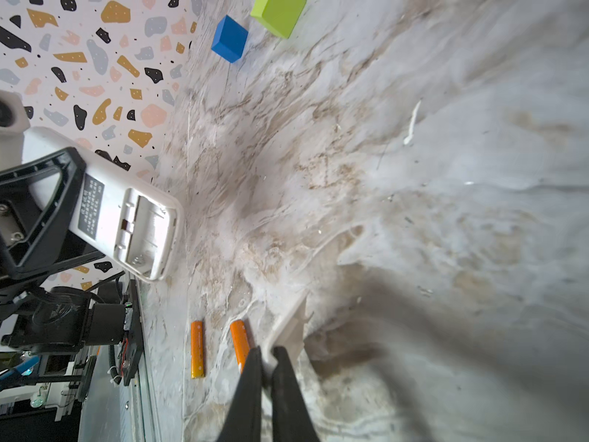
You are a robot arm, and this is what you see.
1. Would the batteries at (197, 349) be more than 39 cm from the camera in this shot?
no
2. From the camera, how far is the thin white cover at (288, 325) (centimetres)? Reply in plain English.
The camera sees the thin white cover at (288, 325) at a depth of 10.8 cm.
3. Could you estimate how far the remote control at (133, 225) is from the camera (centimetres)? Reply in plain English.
The depth of the remote control at (133, 225) is 14.0 cm.
